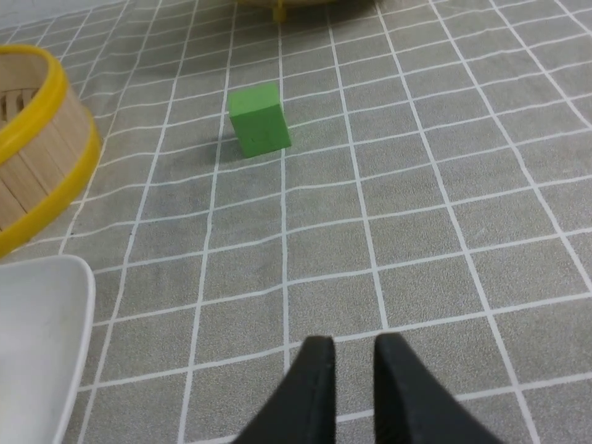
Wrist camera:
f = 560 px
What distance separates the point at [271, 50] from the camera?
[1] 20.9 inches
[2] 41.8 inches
1
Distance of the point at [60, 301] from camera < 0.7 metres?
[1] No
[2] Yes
2
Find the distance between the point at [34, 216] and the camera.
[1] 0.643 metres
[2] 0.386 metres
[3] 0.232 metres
2
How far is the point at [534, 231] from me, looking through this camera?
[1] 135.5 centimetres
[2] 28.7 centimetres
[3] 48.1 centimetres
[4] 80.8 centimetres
2
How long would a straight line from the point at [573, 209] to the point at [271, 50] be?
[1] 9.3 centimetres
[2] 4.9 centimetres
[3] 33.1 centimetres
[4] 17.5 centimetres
3
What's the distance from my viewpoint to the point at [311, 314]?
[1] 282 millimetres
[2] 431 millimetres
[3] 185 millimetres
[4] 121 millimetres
1
